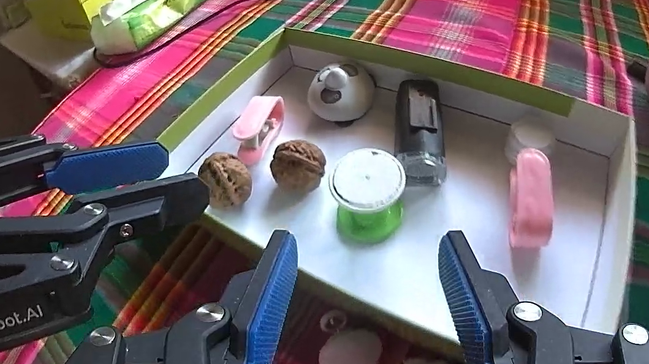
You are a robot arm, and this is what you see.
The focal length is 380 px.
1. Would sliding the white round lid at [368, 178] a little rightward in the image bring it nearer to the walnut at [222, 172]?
no
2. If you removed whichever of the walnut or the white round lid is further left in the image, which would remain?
the white round lid
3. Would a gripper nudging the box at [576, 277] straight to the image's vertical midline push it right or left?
left
